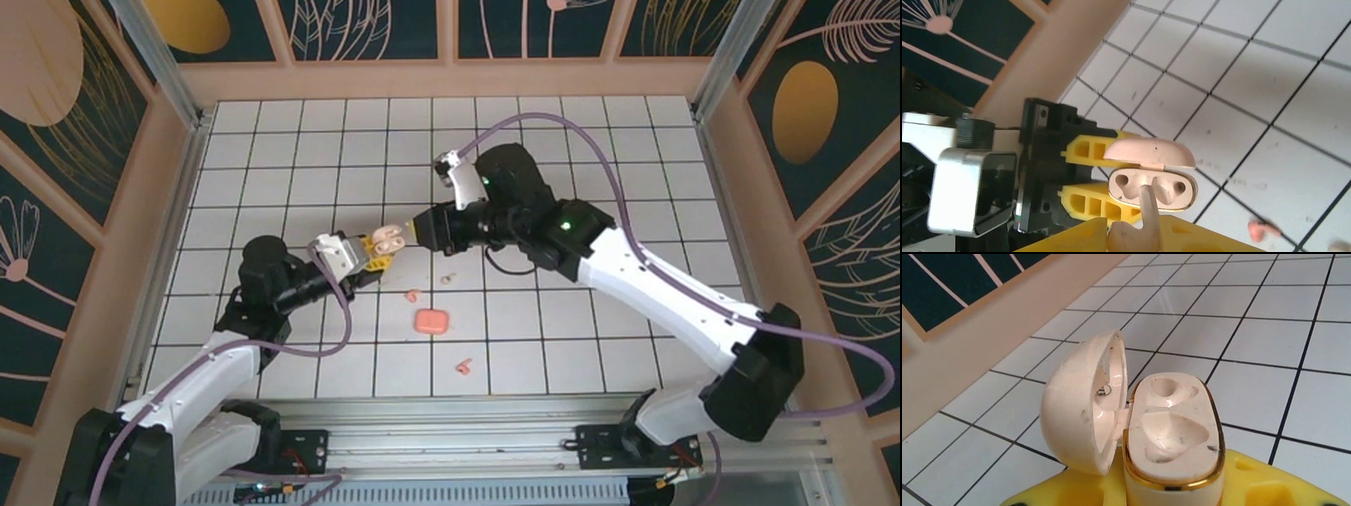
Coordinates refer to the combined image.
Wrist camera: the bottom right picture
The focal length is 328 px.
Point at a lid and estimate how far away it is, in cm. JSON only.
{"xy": [1088, 402], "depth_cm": 6.0}
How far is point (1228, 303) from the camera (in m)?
0.54
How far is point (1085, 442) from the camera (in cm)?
6.0
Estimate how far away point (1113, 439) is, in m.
0.07
